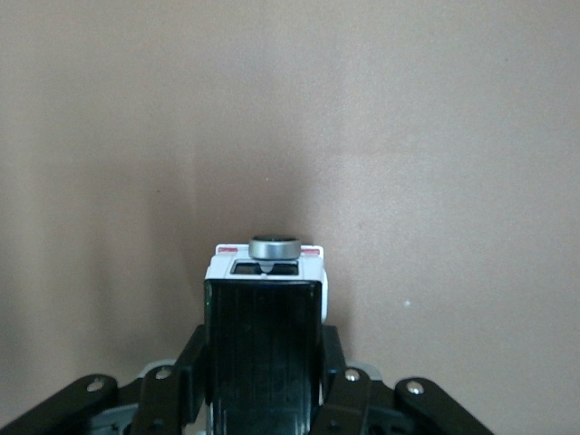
<question>Tell me the distance from the camera to the spot at (x=38, y=87).</question>
<answer>6.2 inches.</answer>
<question>Give the depth of the spot at (x=474, y=404) relative to the camera.</question>
<answer>6.8 inches, roughly.</answer>
<question>distance the spot at (x=38, y=87) and the spot at (x=161, y=234)</question>
<answer>3.4 inches or so.</answer>
<question>Guess how far the spot at (x=161, y=234) is from the lens.</question>
<answer>Around 6.5 inches.</answer>
<question>From the viewpoint of this shot, is the spot at (x=22, y=207) under 3 inches away? Reply YES or NO.</question>
<answer>NO</answer>
<question>Is it the spot at (x=273, y=390) or the spot at (x=26, y=112) that's closer to the camera?</question>
<answer>Closer: the spot at (x=273, y=390)</answer>
